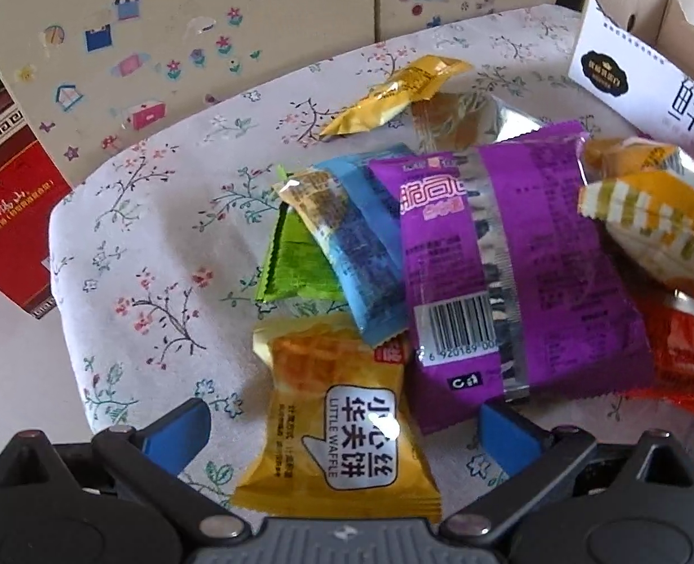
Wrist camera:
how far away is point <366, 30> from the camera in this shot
292 mm, roughly.

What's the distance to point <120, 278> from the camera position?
About 193 mm from the camera.

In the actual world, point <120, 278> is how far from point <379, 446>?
It comes to 152 mm.

